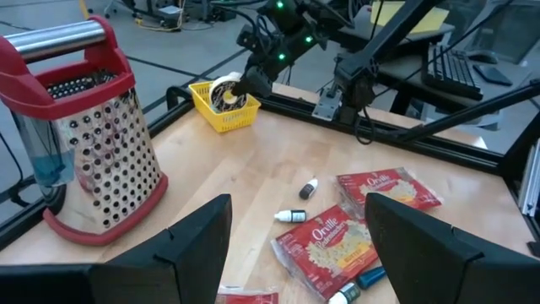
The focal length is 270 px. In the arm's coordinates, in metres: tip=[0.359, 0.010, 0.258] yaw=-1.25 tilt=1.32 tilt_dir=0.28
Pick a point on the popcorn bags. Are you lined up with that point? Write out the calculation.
Popcorn bags: pixel (325, 246)
Going straight down, the gripper lands: below the image
Offset right in the image ≈ 0.100 m
Offset up in the image ≈ 0.163 m
Image right, in the arm's axes = (cos(yaw), sin(yaw)) = (cos(-1.25), sin(-1.25)) = (0.315, -0.949)
Image up, in the arm's axes = (-sin(yaw), cos(yaw)) = (0.949, 0.315)
Move = offset right * image right + offset up * image up = 0.100 * (0.315, -0.949) + 0.163 * (0.949, 0.315) = (0.186, -0.044) m
New position = tip + move = (0.359, 0.010) + (0.186, -0.044) = (0.545, -0.034) m
Length of the move = sqrt(0.186^2 + (-0.044)^2) = 0.191 m
Lined up (within 0.02 m)? 0.191 >= 0.02, so no
